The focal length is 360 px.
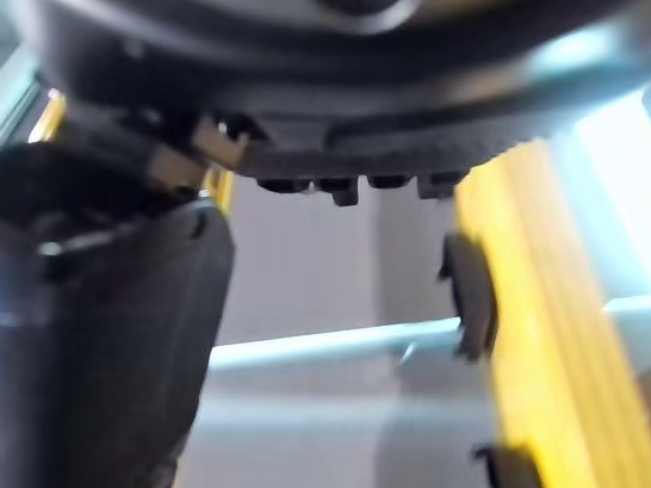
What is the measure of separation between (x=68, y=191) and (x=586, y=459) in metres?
0.281

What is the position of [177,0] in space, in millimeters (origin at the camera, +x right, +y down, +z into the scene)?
(-16, -27, 40)

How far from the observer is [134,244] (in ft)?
0.153

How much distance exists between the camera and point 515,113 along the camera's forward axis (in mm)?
54

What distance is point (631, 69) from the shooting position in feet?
0.161

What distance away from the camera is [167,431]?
0.215 feet

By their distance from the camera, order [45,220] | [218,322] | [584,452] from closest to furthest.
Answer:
[45,220]
[218,322]
[584,452]

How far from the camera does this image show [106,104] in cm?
4.9

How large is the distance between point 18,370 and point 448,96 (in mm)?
65

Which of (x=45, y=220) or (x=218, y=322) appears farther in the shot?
(x=218, y=322)

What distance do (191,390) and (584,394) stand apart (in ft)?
0.821

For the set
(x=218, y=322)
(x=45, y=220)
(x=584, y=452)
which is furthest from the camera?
(x=584, y=452)

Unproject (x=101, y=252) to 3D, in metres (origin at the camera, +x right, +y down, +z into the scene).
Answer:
(-0.027, 0.001, 0.043)

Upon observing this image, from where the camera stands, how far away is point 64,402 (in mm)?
44

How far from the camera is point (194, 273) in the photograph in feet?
0.200

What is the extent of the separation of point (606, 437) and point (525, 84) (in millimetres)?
251

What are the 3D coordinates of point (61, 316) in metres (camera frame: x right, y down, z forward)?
(-0.030, 0.008, 0.041)

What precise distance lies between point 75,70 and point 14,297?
2.9cm

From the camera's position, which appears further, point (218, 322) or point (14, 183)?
point (218, 322)

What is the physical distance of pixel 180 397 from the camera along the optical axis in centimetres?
6.7

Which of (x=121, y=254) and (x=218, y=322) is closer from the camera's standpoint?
(x=121, y=254)

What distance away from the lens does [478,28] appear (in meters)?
0.045
